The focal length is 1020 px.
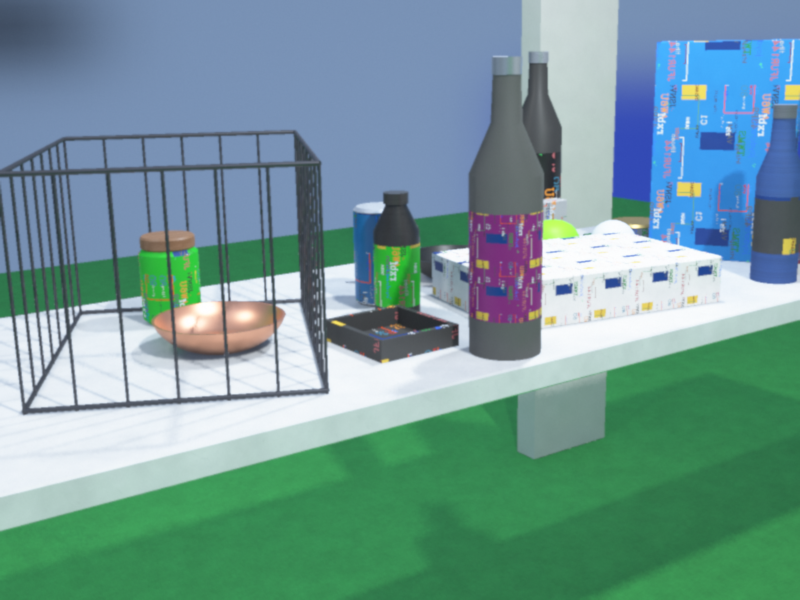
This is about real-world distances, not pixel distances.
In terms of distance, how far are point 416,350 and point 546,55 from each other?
2.224ft

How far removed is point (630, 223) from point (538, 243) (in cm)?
62.8

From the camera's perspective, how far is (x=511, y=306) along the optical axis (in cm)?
102.5

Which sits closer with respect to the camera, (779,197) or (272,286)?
(272,286)

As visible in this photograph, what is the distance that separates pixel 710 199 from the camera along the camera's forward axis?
1478 millimetres

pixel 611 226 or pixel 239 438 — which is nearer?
pixel 239 438

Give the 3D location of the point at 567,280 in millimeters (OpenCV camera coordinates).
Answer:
(189, -22, 1154)

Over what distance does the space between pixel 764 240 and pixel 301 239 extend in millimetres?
607

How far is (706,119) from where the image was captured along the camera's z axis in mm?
1455

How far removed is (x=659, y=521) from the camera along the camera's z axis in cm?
240.0

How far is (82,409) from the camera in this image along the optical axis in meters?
0.915

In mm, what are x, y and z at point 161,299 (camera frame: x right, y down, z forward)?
(-275, -1, 1176)

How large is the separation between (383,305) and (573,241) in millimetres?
305

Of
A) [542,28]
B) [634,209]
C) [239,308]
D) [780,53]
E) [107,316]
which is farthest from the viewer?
[634,209]

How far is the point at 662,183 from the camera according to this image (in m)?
1.501

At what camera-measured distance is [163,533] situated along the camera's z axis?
2386 millimetres

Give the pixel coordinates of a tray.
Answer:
[391, 326]

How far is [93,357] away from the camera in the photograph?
1.076m
